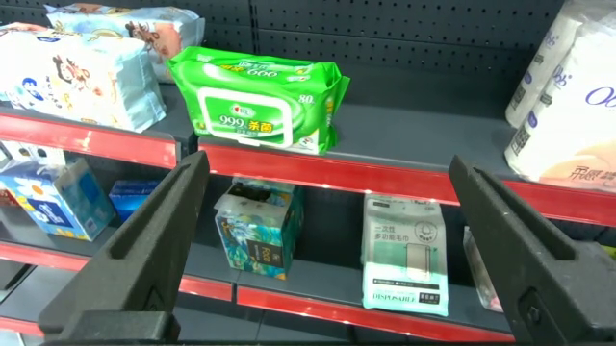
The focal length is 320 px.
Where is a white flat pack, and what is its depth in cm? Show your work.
Pixel: (404, 253)
Edge pixels: (361, 255), (446, 255)
Apparent span = 446 - 361 = 85 px
Physical span: about 18.1 cm
Distance = focal length * physical span / apparent span = 320 * 18.1 / 85 = 68.1 cm
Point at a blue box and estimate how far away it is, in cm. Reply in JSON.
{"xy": [58, 197], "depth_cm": 64.6}
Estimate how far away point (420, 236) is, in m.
0.705
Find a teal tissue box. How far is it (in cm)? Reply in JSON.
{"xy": [255, 231], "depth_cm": 67.5}
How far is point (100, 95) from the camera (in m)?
0.406
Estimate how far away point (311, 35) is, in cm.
60.3
